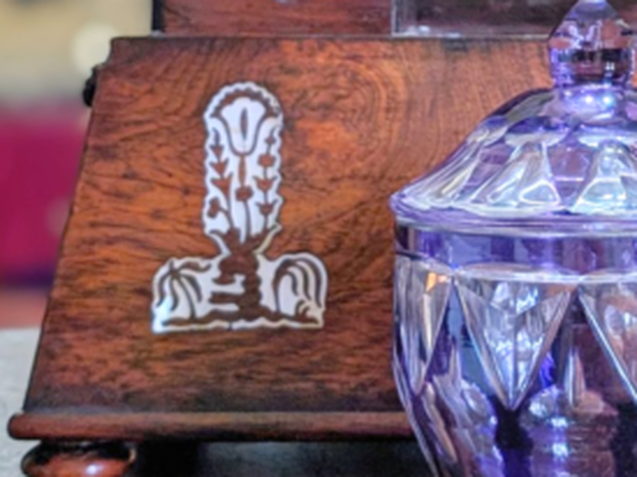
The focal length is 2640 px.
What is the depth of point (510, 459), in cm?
60.7
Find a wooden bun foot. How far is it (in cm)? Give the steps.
Location: (77, 464)
Edges: (22, 466), (133, 459)
Apparent size = √((133 − 22)² + (466 − 459)²) = 111 px
Actual size ≈ 2.9 cm
Depth = focal length × actual size ÷ apparent size = 2640 × 2.9 ÷ 111 = 69.0 cm
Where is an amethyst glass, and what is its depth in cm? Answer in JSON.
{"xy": [591, 334], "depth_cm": 60.1}
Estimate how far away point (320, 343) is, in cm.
70.0
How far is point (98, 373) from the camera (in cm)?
69.4
